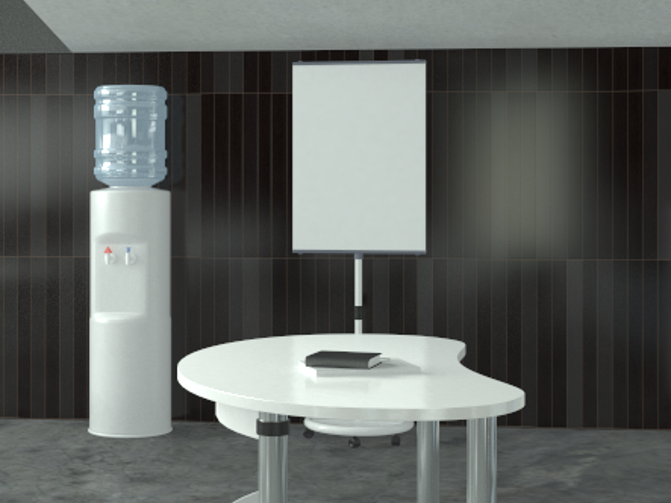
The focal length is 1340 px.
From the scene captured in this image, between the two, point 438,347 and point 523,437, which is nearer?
point 438,347

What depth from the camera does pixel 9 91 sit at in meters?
7.15

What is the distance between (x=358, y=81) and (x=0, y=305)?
230 cm

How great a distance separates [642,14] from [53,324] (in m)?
3.44

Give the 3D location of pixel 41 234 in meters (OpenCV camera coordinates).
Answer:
(-1.59, -0.09, 7.18)

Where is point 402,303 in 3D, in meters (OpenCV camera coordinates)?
(0.35, 0.27, 7.12)

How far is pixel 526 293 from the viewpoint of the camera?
709cm

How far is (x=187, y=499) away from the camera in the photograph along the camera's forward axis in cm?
545

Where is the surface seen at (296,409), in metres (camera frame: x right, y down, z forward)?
(-0.10, 0.38, 3.23)

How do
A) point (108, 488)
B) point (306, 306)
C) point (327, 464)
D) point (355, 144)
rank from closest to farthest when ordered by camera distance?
point (108, 488) < point (327, 464) < point (355, 144) < point (306, 306)

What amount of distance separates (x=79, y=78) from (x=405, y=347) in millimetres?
3432

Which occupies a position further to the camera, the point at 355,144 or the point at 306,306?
the point at 306,306

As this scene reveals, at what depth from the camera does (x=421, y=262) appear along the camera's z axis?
7102 mm

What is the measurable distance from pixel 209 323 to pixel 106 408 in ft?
2.47

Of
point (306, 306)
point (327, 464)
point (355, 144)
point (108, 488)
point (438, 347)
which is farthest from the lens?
point (306, 306)

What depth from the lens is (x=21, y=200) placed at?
7.17m

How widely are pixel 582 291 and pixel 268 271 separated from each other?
1.64m

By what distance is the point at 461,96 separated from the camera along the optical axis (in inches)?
278

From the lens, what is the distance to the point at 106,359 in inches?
265

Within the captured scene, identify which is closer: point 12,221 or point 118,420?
point 118,420

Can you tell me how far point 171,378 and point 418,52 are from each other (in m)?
2.17

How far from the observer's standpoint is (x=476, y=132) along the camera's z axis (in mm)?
7060

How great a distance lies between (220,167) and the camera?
23.4ft
